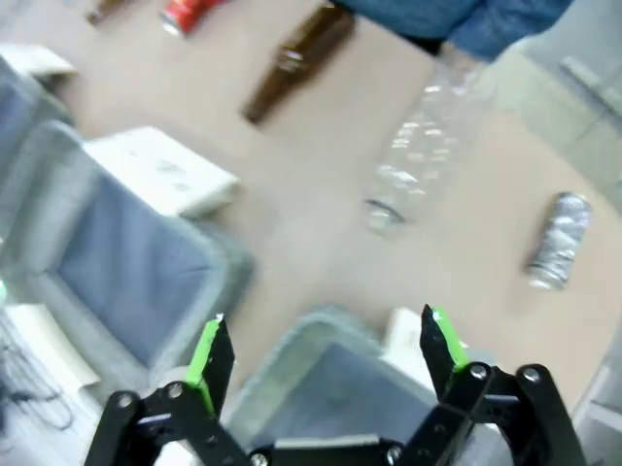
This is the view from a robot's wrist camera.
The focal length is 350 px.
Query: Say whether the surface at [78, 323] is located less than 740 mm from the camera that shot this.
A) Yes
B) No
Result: A
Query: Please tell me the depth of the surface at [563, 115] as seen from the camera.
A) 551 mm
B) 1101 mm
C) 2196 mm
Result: B
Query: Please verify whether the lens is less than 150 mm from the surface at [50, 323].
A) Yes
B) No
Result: B
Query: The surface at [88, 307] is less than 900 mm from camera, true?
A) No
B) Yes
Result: B
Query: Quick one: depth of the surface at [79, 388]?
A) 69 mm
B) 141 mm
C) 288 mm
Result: C
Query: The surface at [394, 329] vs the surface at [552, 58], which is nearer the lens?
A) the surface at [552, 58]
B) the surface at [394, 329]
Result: B
